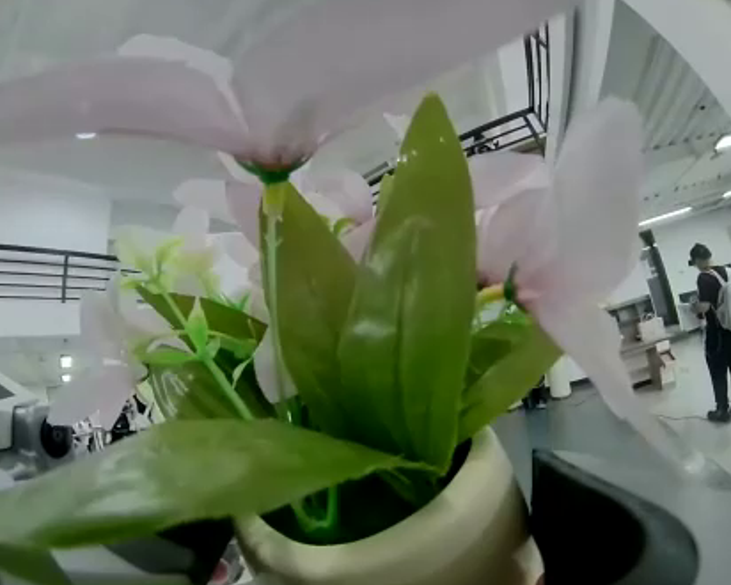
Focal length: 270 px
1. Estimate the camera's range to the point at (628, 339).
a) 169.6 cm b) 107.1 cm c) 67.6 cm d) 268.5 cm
d)
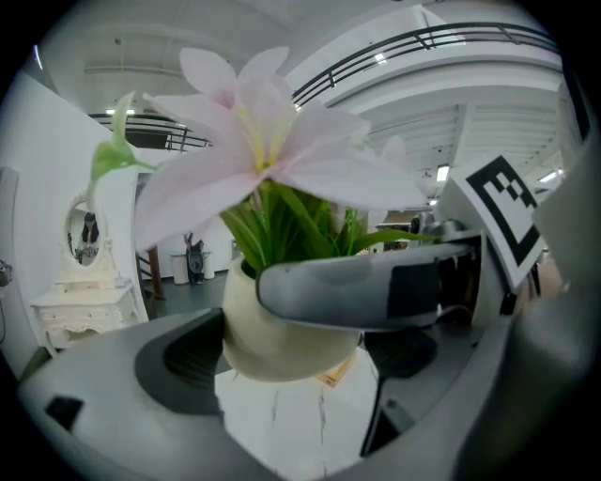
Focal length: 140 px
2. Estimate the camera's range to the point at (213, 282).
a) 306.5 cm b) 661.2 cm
a)
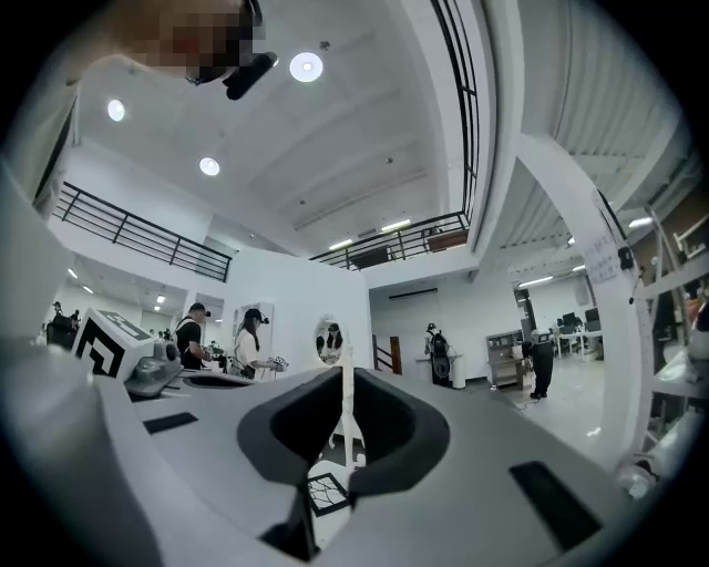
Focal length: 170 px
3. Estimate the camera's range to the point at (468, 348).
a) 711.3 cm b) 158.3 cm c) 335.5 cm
c)
